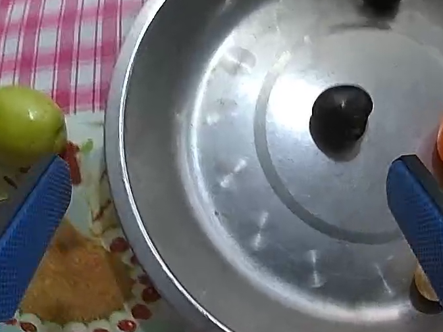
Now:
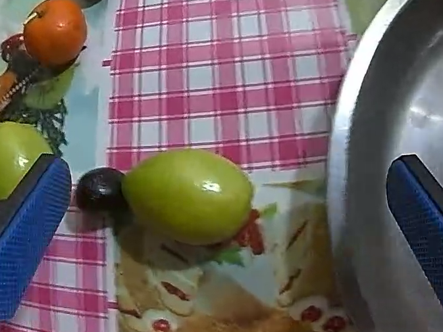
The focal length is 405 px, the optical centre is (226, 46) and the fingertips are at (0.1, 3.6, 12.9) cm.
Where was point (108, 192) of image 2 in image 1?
out of view
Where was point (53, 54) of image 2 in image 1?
out of view
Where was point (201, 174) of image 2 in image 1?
[23, 107]
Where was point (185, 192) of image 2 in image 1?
[11, 122]
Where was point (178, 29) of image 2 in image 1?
[37, 4]
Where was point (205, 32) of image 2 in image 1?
[57, 5]
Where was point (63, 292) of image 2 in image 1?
out of view
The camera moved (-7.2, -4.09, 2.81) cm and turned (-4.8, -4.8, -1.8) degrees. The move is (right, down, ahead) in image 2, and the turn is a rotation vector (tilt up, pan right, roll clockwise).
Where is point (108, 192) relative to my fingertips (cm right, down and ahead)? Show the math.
Match in image 1: out of view, so can't triangulate
Estimated depth ≈ 15.9 cm
Right of the camera ≈ -5.0 cm
Down from the camera ≈ 6.2 cm
Offset = (right, down, depth) - fingertips = (-5.0, 6.2, 15.9) - (0.1, 3.6, 12.9) = (-5.1, 2.6, 3.0) cm
Would closing now pinch that exact spot? no
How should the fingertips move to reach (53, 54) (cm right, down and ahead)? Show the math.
Match in image 1: out of view, so can't triangulate
Estimated depth ≈ 19.6 cm
Right of the camera ≈ -8.9 cm
Down from the camera ≈ 0.4 cm
Offset = (right, down, depth) - fingertips = (-8.9, 0.4, 19.6) - (0.1, 3.6, 12.9) = (-9.0, -3.2, 6.7) cm
Would closing now pinch that exact spot? no
